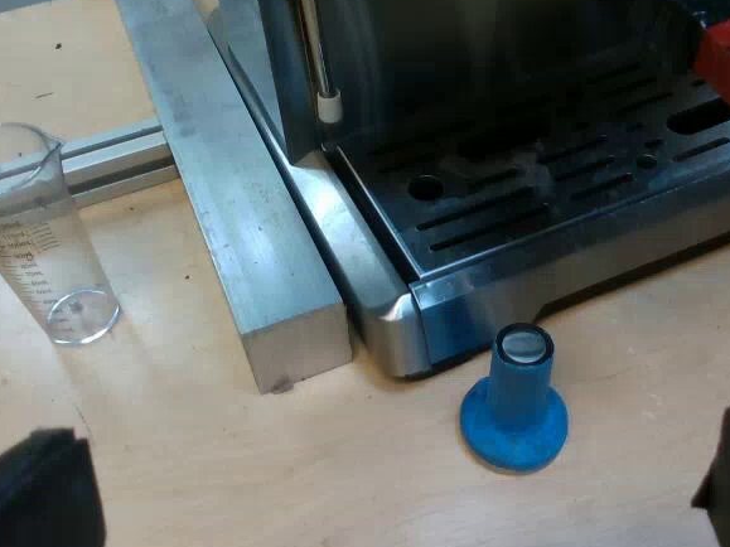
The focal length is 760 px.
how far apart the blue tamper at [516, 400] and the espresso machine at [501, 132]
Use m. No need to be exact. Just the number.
0.17
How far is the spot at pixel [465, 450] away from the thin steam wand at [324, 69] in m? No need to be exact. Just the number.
0.20
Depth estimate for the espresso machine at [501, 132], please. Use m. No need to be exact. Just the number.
0.43
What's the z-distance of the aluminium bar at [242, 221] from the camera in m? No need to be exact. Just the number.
0.41
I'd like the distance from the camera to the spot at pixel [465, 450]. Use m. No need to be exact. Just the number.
0.36
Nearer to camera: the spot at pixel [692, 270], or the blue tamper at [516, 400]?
blue tamper at [516, 400]
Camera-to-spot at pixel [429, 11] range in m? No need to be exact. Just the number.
0.40
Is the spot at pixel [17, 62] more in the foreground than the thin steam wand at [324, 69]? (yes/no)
No
